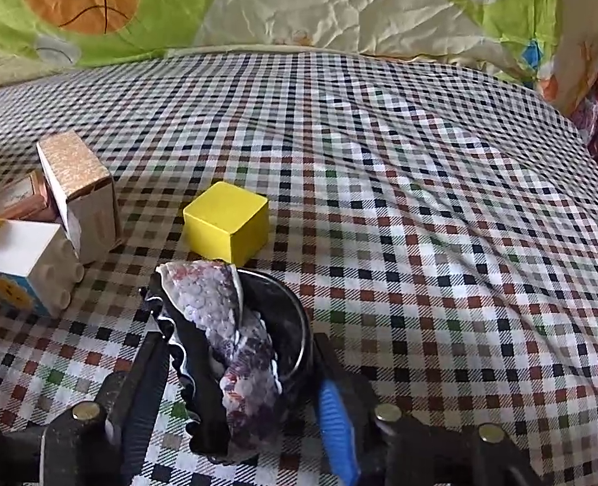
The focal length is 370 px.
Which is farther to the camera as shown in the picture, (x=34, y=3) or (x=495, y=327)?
(x=34, y=3)

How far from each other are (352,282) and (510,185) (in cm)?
16.6

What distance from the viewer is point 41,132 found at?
26.1cm

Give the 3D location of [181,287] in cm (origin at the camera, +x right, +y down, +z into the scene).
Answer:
(-3.8, 1.5, 11.3)

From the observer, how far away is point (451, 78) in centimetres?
35.7

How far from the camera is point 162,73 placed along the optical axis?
1.157 ft

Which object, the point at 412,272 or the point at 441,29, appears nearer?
the point at 412,272

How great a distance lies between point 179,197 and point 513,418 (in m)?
0.204

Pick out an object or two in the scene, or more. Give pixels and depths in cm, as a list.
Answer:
- small black fluted cup [198,373]: 9.6 cm
- yellow cube [228,222]: 15.2 cm
- crumpled speckled wrapper [230,314]: 10.7 cm

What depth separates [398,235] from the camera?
0.188 metres

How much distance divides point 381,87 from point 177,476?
34.4 cm

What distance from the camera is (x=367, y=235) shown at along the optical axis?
188mm

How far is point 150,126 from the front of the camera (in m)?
0.261

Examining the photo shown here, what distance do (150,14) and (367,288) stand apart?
39.0cm

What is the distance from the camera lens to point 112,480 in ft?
0.186

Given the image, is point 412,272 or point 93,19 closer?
point 412,272

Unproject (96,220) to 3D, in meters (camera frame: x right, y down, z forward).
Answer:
(-0.093, -0.011, 0.149)

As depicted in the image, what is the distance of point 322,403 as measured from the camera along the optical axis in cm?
9.5
